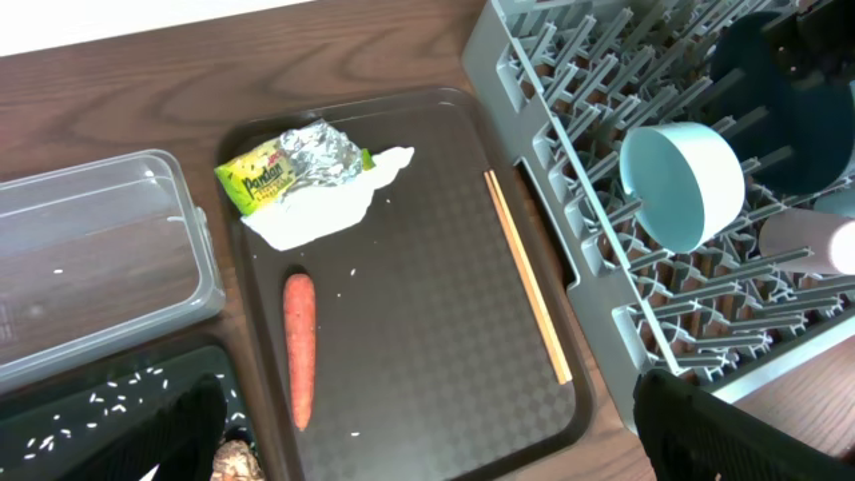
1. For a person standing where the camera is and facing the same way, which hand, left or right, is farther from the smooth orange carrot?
Right.
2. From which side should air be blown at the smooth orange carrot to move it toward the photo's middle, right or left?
Left.
